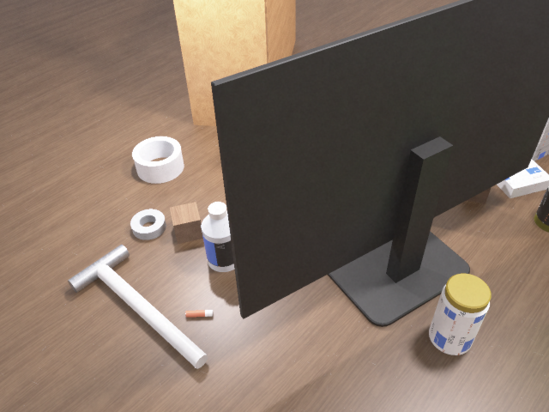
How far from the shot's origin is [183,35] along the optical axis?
1081mm

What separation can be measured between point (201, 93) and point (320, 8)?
2.469 ft

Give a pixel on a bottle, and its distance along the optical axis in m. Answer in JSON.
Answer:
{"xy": [218, 239], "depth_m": 0.846}

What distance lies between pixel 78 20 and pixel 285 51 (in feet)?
2.63

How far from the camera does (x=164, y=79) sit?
140.2 centimetres

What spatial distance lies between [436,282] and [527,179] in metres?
0.34

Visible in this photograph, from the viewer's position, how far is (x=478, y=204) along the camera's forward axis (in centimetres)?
101.4

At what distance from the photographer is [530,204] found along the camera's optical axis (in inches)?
39.76

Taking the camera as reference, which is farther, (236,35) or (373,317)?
(236,35)

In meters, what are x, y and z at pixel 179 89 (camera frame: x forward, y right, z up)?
(1.360, -0.254, 0.312)

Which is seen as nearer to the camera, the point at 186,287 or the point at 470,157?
the point at 470,157

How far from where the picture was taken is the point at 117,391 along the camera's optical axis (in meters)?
0.75

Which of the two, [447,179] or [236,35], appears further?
[236,35]

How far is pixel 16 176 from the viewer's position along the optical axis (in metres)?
1.12

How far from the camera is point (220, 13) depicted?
1.03 metres

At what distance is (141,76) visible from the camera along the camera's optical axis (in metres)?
1.42

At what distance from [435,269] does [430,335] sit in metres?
0.14

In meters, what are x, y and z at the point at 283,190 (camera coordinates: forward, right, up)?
(0.602, 0.011, 0.019)
